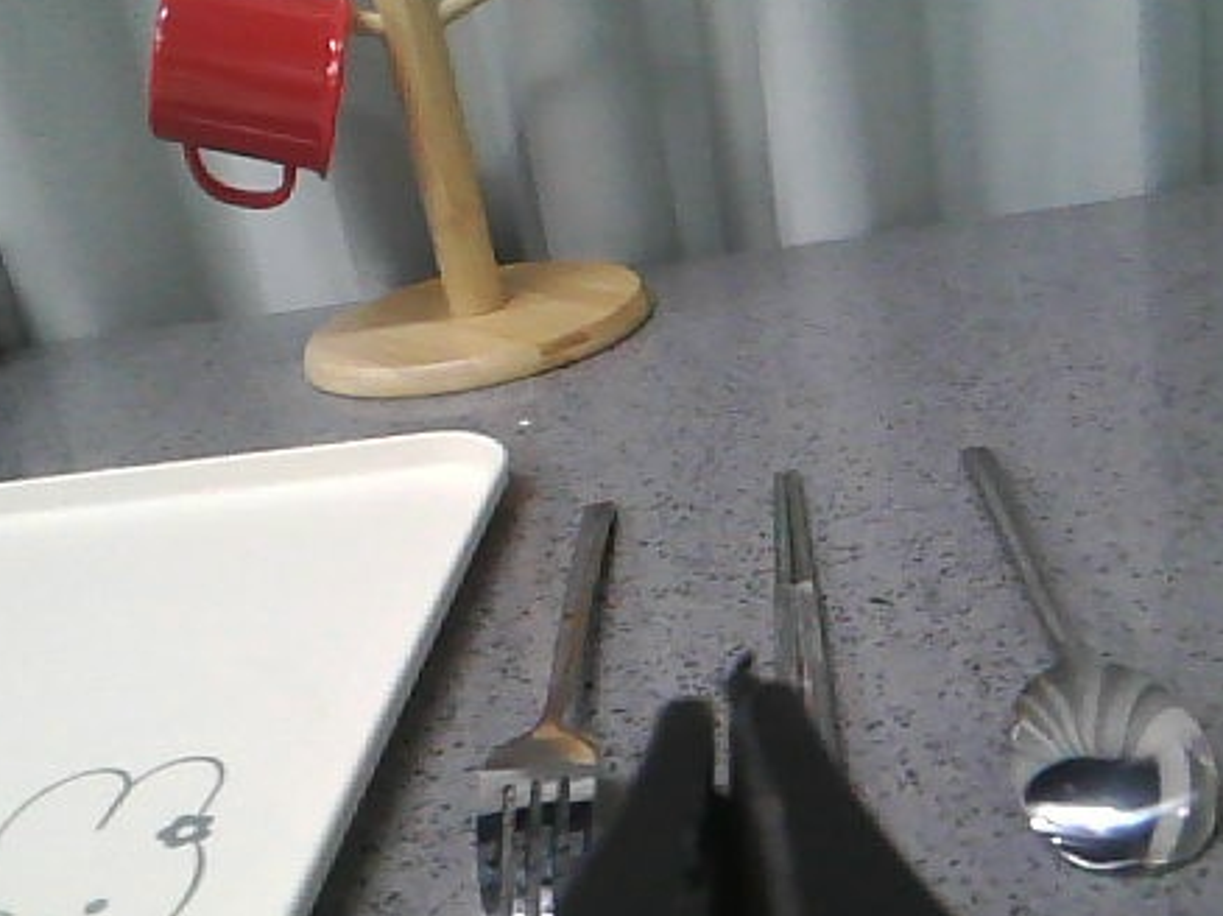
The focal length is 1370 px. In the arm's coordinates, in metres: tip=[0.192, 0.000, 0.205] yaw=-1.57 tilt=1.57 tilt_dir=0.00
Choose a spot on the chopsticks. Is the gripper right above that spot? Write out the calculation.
Chopsticks: at (791, 576)
Spot straight below the gripper: below the picture
Error right in the picture ≈ 0.001 m
Error up in the picture ≈ 0.222 m
Picture right, in the arm's axes = (cos(yaw), sin(yaw)) = (cos(-1.57), sin(-1.57)) = (0.001, -1.000)
Picture up, in the arm's axes = (-sin(yaw), cos(yaw)) = (1.000, 0.001)
Move = error right × picture right + error up × picture up = 0.001 × (0.001, -1.000) + 0.222 × (1.000, 0.001) = (0.222, -0.001) m
New position = tip + move = (0.192, 0.000) + (0.222, -0.001) = (0.414, -0.001) m
Length of the move = √(0.222² + (-0.001)²) = 0.222 m
Lined up (within 0.02 m)? 0.222 ≥ 0.02, so no
